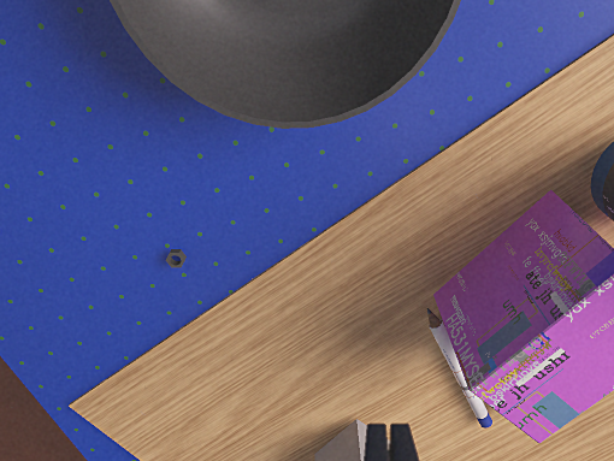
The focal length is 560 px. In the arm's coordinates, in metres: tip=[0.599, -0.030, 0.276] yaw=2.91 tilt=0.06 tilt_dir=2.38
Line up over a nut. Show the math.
Nut: pixel (178, 254)
Spot straight below the gripper: (344, 178)
Error right in the image ≈ -0.096 m
Error up in the image ≈ -0.041 m
Image right, in the arm's axes = (cos(yaw), sin(yaw)) = (cos(2.91), sin(2.91)) = (-0.973, 0.230)
Image up, in the arm's axes = (-sin(yaw), cos(yaw)) = (-0.230, -0.973)
Move = error right · image right + error up · image up = -0.096 · (-0.973, 0.230) + (-0.041) · (-0.230, -0.973) = (0.103, 0.018) m
New position = tip + move = (0.599, -0.030) + (0.103, 0.018) = (0.702, -0.012) m
Distance to move = √(0.103² + 0.018²) = 0.105 m
Already lined up (within 0.02 m)? 0.105 ≥ 0.02, so no
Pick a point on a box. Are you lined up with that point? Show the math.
Box: pixel (553, 319)
Spot straight below the gripper: (344, 178)
Error right in the image ≈ 0.090 m
Error up in the image ≈ -0.037 m
Image right, in the arm's axes = (cos(yaw), sin(yaw)) = (cos(2.91), sin(2.91)) = (-0.973, 0.230)
Image up, in the arm's axes = (-sin(yaw), cos(yaw)) = (-0.230, -0.973)
Move = error right · image right + error up · image up = 0.090 · (-0.973, 0.230) + (-0.037) · (-0.230, -0.973) = (-0.079, 0.057) m
New position = tip + move = (0.599, -0.030) + (-0.079, 0.057) = (0.520, 0.027) m
Distance to move = √((-0.079)² + 0.057²) = 0.097 m
Lined up (within 0.02 m)? 0.097 ≥ 0.02, so no
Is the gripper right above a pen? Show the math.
Pen: pixel (453, 364)
Spot straight below the gripper: (344, 178)
Error right in the image ≈ 0.069 m
Error up in the image ≈ -0.124 m
Image right, in the arm's axes = (cos(yaw), sin(yaw)) = (cos(2.91), sin(2.91)) = (-0.973, 0.230)
Image up, in the arm's axes = (-sin(yaw), cos(yaw)) = (-0.230, -0.973)
Move = error right · image right + error up · image up = 0.069 · (-0.973, 0.230) + (-0.124) · (-0.230, -0.973) = (-0.039, 0.137) m
New position = tip + move = (0.599, -0.030) + (-0.039, 0.137) = (0.560, 0.107) m
Distance to move = √((-0.039)² + 0.137²) = 0.142 m
Lined up (within 0.02 m)? 0.142 ≥ 0.02, so no
